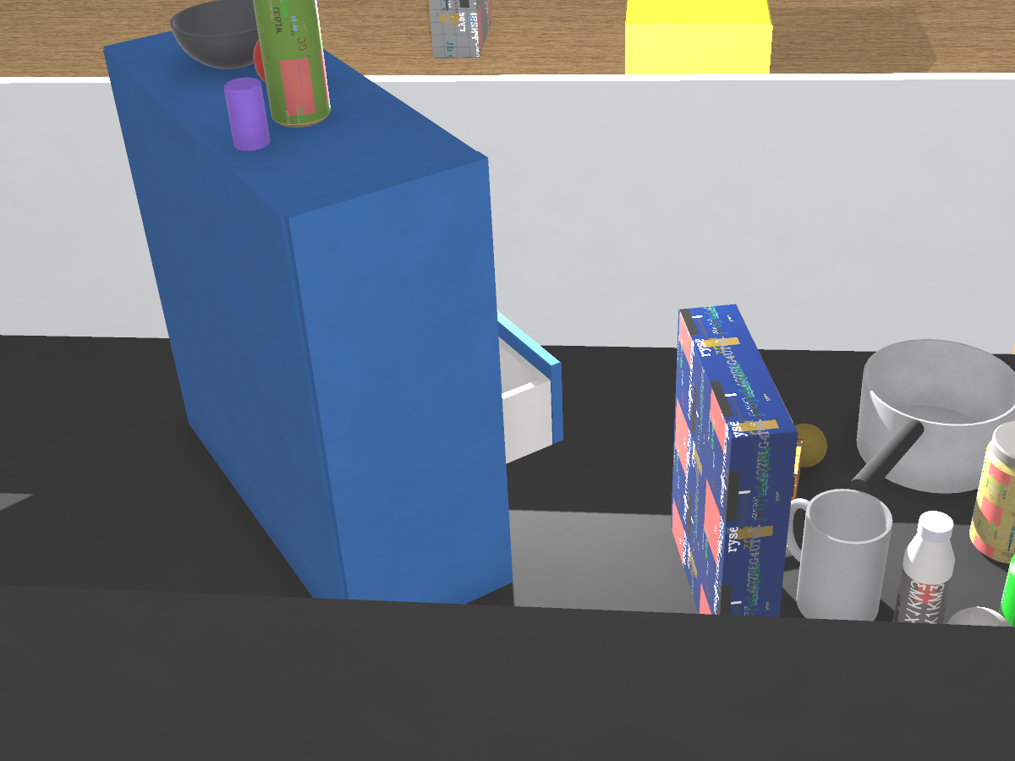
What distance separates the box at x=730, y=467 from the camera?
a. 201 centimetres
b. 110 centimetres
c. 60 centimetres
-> b. 110 centimetres
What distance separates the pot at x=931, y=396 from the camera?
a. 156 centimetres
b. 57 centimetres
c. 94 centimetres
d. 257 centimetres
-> a. 156 centimetres
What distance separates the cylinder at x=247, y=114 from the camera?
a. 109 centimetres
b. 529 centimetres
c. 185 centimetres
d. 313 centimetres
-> a. 109 centimetres
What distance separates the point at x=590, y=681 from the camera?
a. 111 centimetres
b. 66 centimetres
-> b. 66 centimetres
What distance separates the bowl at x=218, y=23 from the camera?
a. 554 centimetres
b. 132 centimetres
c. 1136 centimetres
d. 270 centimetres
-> b. 132 centimetres
